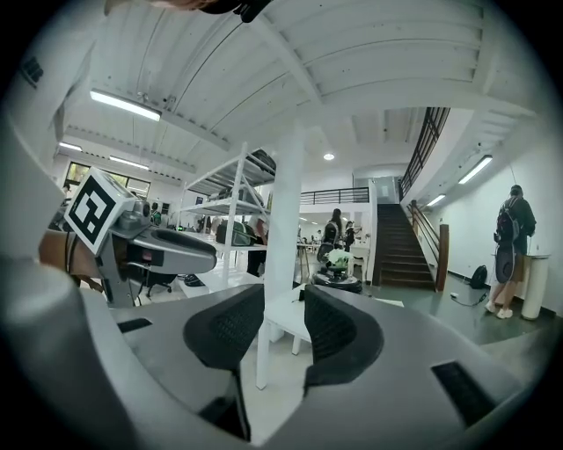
Is the spot at (388, 214) nearer the camera than the spot at (204, 167), or is it the reverse?
spot at (204, 167)
Which of the spot at (239, 161) and the spot at (406, 239) is at the greater distance from the camera?
spot at (406, 239)
How far does the spot at (391, 235) lie from the point of view of this shot? (Unit: m)
3.45
quick q: the spot at (339, 132) under 3 metres from the cam? Reply YES or NO.
NO
The spot at (388, 214) is how far from the spot at (391, 235)? (Unit: m)
1.54
What depth does the camera see the spot at (319, 206) at? (Unit: m)
7.39
